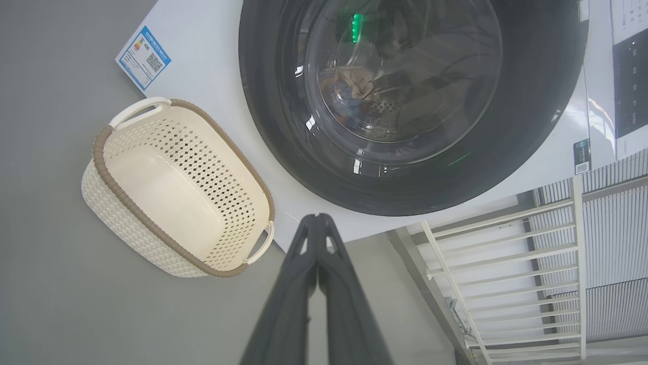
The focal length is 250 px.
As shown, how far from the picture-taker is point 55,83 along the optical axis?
1.214 feet

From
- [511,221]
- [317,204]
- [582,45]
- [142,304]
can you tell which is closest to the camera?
[582,45]

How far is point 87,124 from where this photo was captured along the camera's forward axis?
39.3cm

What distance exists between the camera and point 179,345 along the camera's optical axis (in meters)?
0.387

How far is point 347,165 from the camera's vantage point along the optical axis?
454 mm

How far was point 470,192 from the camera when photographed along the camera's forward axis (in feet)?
1.332

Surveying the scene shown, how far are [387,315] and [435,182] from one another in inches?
36.45

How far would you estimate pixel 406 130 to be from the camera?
0.461 meters

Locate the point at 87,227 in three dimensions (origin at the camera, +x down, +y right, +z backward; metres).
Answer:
(0.076, -0.345, -0.344)

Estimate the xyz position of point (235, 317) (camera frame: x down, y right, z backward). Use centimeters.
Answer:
(28.8, -17.8, -49.1)

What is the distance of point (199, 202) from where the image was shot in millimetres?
529

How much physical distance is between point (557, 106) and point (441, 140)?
15.6 centimetres

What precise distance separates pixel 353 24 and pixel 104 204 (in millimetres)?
457

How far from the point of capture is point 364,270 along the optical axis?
107.2cm

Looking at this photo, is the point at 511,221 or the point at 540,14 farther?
the point at 511,221

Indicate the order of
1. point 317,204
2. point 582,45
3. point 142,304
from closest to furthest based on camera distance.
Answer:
point 582,45, point 142,304, point 317,204

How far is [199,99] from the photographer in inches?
18.23

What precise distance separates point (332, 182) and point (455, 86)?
10.17 inches

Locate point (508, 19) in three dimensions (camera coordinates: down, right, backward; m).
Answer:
(-0.201, 0.237, -0.306)

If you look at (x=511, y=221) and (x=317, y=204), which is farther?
(x=511, y=221)

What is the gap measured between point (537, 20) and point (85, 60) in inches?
27.73

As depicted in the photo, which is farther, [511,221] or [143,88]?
[511,221]

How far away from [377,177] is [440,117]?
14.9cm
